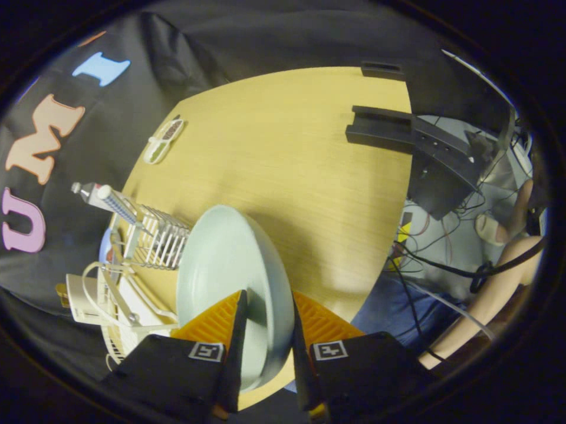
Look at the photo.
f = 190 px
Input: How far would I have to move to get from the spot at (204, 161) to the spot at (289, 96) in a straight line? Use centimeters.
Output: Around 21.1 centimeters, point to point.
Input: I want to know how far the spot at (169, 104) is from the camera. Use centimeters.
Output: Roughly 59.9 centimeters.
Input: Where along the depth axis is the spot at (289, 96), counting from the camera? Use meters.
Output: Close to 0.299 meters.
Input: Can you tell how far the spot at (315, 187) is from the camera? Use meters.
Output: Approximately 0.217 meters.
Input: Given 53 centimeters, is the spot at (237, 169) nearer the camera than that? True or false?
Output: true
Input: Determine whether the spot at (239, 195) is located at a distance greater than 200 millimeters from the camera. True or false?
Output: true
